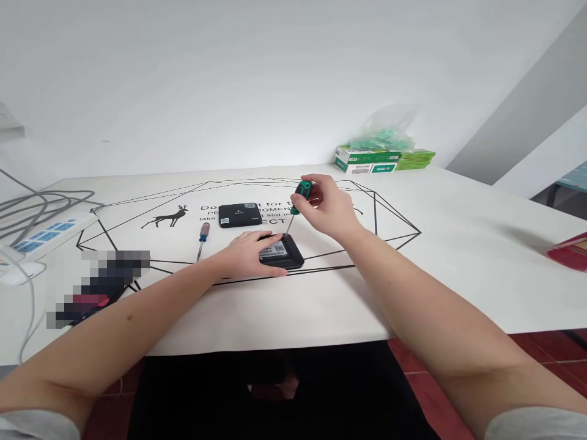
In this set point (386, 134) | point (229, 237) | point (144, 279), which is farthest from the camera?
point (386, 134)

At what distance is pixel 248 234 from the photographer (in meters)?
0.39

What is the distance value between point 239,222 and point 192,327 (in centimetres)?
28.5

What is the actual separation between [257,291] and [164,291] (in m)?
0.14

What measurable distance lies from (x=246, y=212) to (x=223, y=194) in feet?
0.61

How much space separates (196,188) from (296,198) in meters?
0.48

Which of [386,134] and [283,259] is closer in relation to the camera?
[283,259]

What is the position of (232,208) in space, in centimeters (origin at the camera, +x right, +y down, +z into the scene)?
(-16.6, -4.0, 49.6)

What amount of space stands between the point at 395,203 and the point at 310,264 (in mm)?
393

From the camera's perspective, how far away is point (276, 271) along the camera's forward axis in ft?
1.11

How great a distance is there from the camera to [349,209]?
313 millimetres

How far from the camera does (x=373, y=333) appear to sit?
11.93 inches

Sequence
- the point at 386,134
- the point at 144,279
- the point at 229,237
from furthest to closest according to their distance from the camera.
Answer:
1. the point at 386,134
2. the point at 229,237
3. the point at 144,279

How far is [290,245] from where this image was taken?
0.40 meters

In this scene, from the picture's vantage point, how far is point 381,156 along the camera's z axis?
2.587ft

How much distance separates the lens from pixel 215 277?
296 millimetres

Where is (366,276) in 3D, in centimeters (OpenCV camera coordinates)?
(10.1, 10.8, 30.7)

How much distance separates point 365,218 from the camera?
0.55 metres

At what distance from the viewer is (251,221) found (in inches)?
18.56

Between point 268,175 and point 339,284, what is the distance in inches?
23.19

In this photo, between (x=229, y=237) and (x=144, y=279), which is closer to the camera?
(x=144, y=279)

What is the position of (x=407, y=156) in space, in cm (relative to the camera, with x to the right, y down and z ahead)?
(40.9, -31.1, 82.3)
